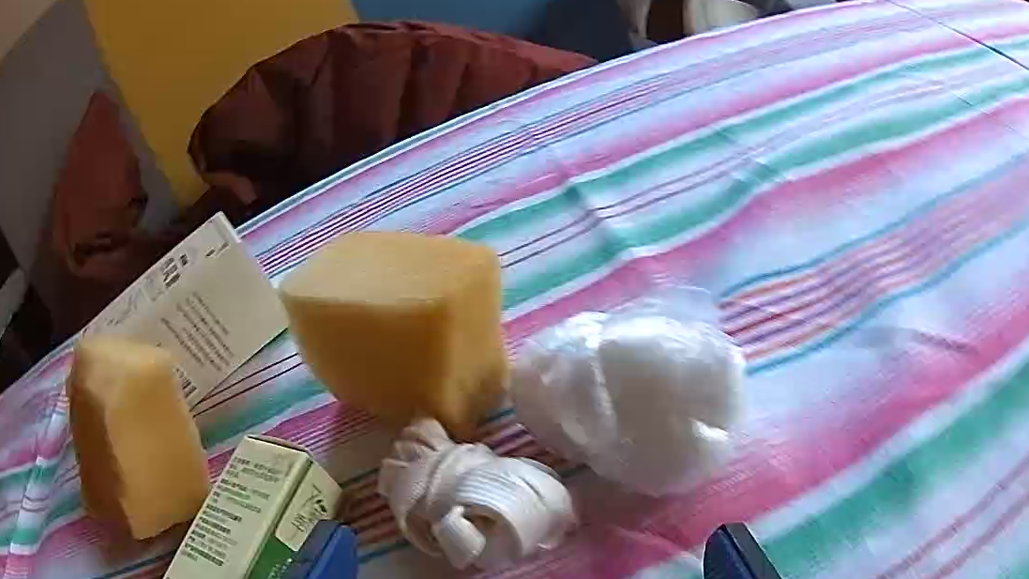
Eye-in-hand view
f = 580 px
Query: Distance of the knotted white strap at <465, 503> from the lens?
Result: Approx. 12.9 cm
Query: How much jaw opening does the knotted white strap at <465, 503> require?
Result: Approx. 2.9 cm
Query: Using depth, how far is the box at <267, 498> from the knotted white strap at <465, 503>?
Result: Approx. 5.9 cm
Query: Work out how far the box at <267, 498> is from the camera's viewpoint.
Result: Approx. 14.4 cm
